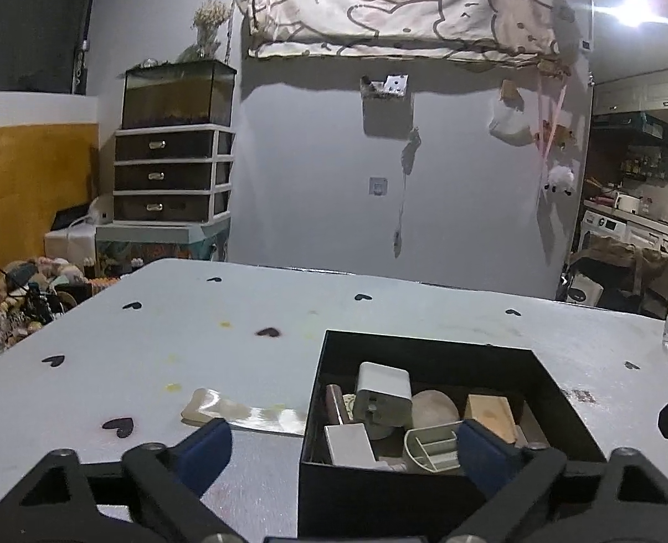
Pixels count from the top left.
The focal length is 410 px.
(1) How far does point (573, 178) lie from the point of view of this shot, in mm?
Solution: 1159 millimetres
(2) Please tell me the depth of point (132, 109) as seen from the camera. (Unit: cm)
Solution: 107.8 centimetres
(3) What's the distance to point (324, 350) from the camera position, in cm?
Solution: 32.5 centimetres
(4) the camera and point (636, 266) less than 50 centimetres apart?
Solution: no
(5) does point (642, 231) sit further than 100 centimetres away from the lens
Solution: yes
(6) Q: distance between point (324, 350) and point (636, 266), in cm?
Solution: 127.3 centimetres
